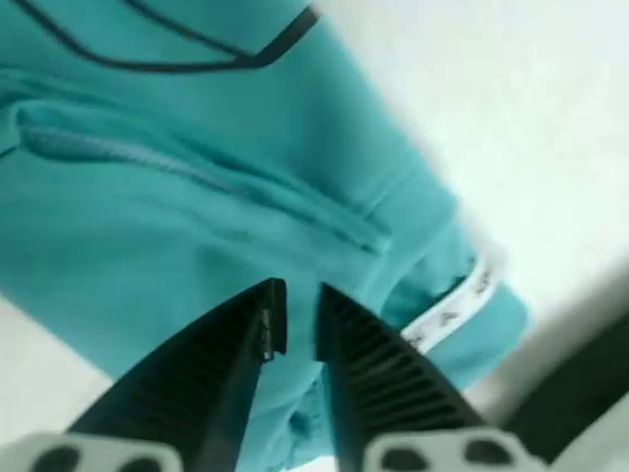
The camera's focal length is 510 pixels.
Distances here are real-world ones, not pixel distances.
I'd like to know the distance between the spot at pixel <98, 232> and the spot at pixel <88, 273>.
1.3 centimetres.
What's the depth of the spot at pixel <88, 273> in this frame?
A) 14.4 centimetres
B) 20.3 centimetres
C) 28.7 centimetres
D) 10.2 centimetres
A) 14.4 centimetres
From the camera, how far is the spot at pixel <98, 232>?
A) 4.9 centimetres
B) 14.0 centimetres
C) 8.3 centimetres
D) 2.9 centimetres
B) 14.0 centimetres
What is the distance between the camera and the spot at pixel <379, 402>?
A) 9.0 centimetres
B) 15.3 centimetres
A) 9.0 centimetres
